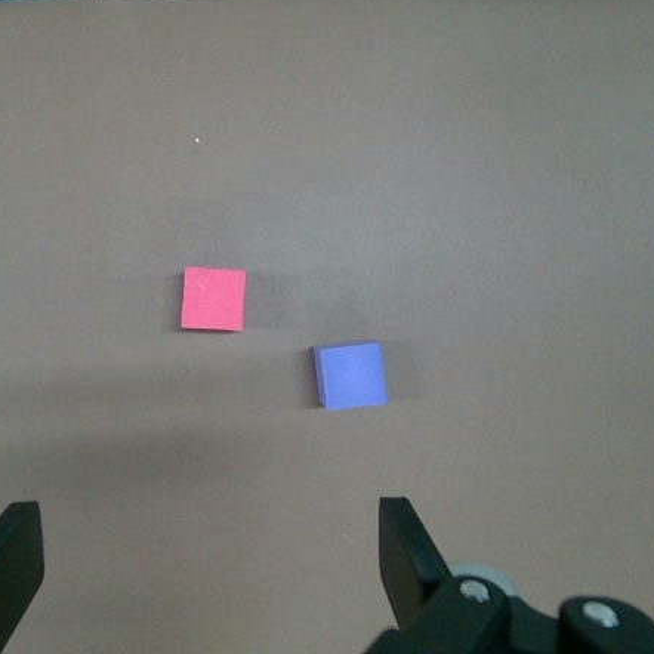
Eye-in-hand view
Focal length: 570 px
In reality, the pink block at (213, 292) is 5.7 centimeters wide.
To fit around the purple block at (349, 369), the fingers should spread 6.3 centimeters.
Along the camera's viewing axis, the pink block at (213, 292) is 55.5 centimeters out.
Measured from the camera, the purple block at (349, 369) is 55.4 centimeters away.
